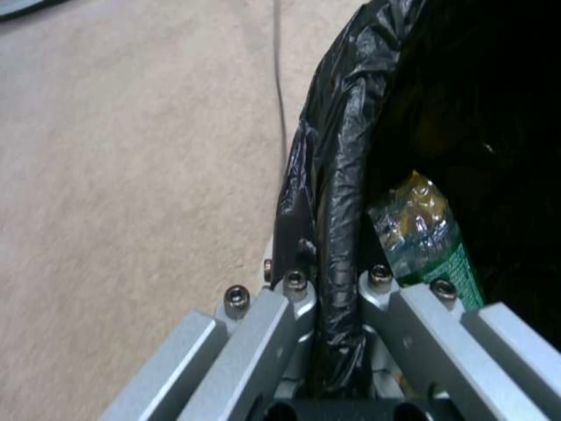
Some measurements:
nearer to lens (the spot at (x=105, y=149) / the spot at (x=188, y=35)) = the spot at (x=105, y=149)
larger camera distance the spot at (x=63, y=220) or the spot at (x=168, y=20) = the spot at (x=168, y=20)
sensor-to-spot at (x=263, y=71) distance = 69 cm
